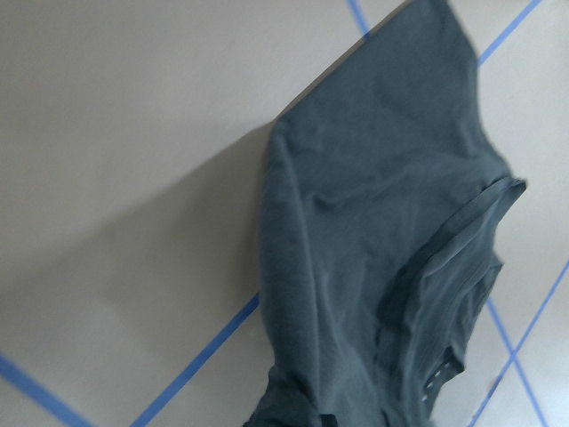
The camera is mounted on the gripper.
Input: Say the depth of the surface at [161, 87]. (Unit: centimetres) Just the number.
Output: 30.3
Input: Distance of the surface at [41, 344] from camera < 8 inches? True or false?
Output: false
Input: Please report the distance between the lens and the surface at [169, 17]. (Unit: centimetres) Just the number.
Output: 30.3
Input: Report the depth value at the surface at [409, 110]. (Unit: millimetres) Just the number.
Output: 432
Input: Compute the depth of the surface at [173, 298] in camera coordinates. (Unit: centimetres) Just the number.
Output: 32.0
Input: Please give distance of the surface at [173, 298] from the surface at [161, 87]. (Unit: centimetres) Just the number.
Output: 15.9
